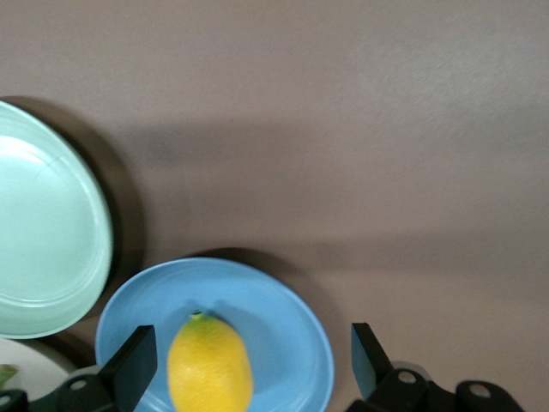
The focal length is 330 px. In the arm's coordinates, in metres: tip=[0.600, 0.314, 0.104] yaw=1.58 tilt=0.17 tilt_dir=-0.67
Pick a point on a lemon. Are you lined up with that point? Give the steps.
Lemon: pixel (208, 364)
Where the gripper would land: (276, 248)
Offset right in the picture ≈ -0.046 m
Offset up in the picture ≈ -0.071 m
Picture right, in the arm's axes = (cos(yaw), sin(yaw)) = (cos(1.58), sin(1.58)) = (-0.009, 1.000)
Picture up, in the arm's axes = (-sin(yaw), cos(yaw)) = (-1.000, -0.009)
Move = offset right · picture right + offset up · picture up = -0.046 · (-0.009, 1.000) + (-0.071) · (-1.000, -0.009) = (0.071, -0.045) m
New position = tip + move = (0.600, 0.314) + (0.071, -0.045) = (0.671, 0.269) m
Distance to move = √(0.071² + (-0.045)²) = 0.084 m
Lined up (within 0.02 m)? 0.084 ≥ 0.02, so no
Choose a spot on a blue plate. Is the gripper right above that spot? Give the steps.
Blue plate: pixel (286, 343)
Where the gripper would land: (276, 248)
Offset right in the picture ≈ 0.008 m
Offset up in the picture ≈ -0.083 m
Picture right, in the arm's axes = (cos(yaw), sin(yaw)) = (cos(1.58), sin(1.58)) = (-0.009, 1.000)
Picture up, in the arm's axes = (-sin(yaw), cos(yaw)) = (-1.000, -0.009)
Move = offset right · picture right + offset up · picture up = 0.008 · (-0.009, 1.000) + (-0.083) · (-1.000, -0.009) = (0.083, 0.009) m
New position = tip + move = (0.600, 0.314) + (0.083, 0.009) = (0.683, 0.323) m
Distance to move = √(0.083² + 0.009²) = 0.083 m
Lined up (within 0.02 m)? 0.083 ≥ 0.02, so no
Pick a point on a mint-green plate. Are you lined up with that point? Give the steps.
Mint-green plate: pixel (56, 227)
Where the gripper would land: (276, 248)
Offset right in the picture ≈ -0.183 m
Offset up in the picture ≈ 0.017 m
Picture right, in the arm's axes = (cos(yaw), sin(yaw)) = (cos(1.58), sin(1.58)) = (-0.009, 1.000)
Picture up, in the arm's axes = (-sin(yaw), cos(yaw)) = (-1.000, -0.009)
Move = offset right · picture right + offset up · picture up = -0.183 · (-0.009, 1.000) + 0.017 · (-1.000, -0.009) = (-0.015, -0.183) m
New position = tip + move = (0.600, 0.314) + (-0.015, -0.183) = (0.585, 0.131) m
Distance to move = √((-0.015)² + (-0.183)²) = 0.184 m
Lined up (within 0.02 m)? 0.184 ≥ 0.02, so no
